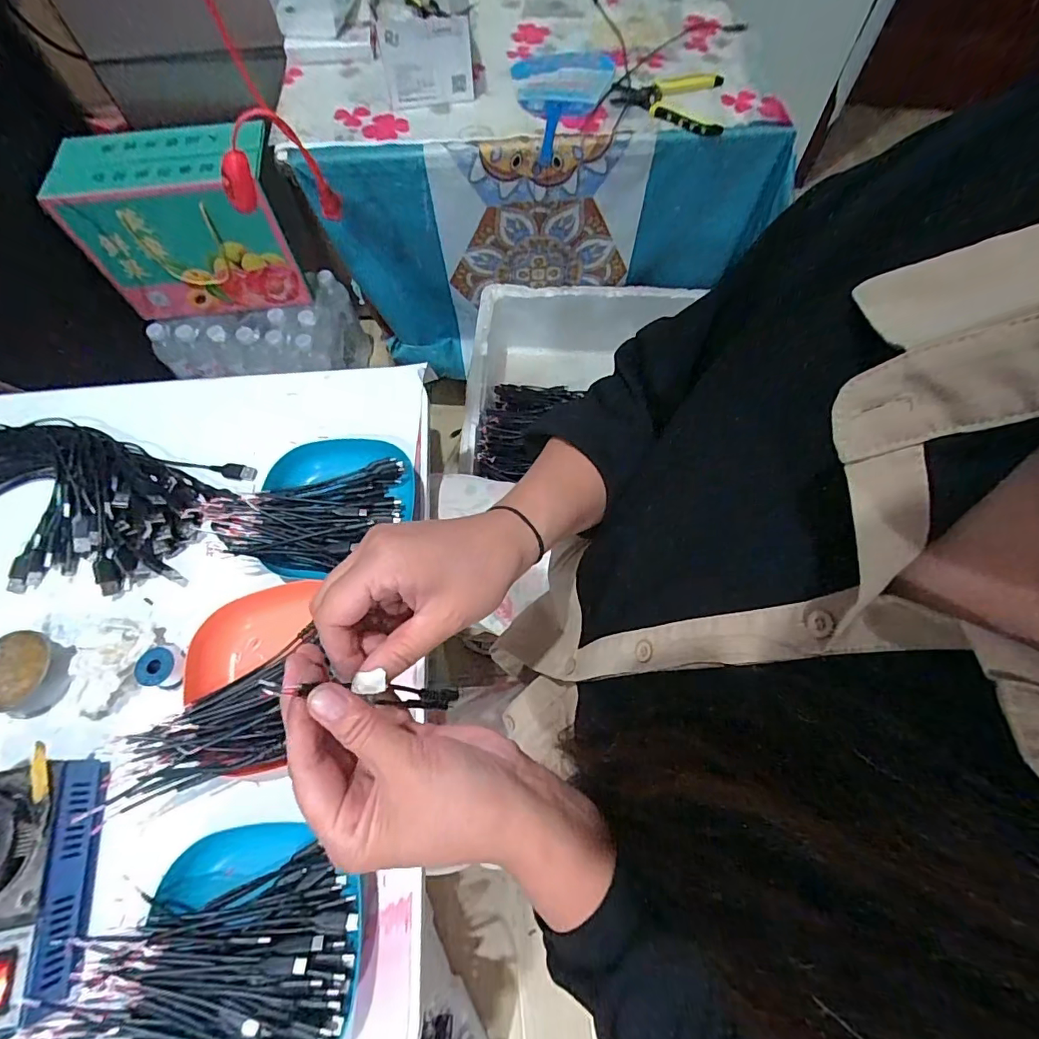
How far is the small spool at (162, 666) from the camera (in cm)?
41.4
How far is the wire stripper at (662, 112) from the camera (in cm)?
71.5
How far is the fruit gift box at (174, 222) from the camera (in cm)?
89.5
